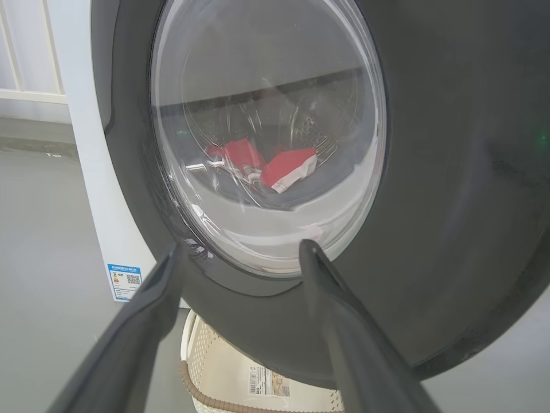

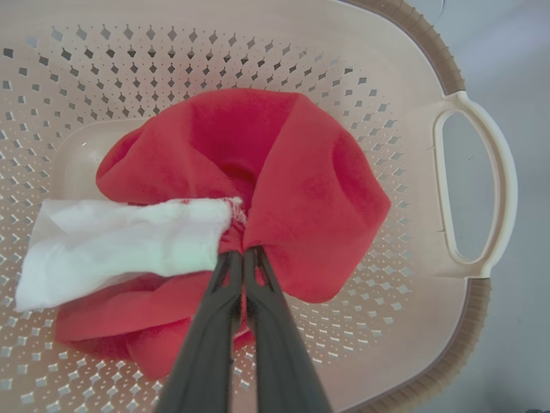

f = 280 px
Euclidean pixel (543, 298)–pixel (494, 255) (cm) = 42.0
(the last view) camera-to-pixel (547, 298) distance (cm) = 44.3
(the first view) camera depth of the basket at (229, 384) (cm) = 51.7
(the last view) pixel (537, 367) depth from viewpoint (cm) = 42.6
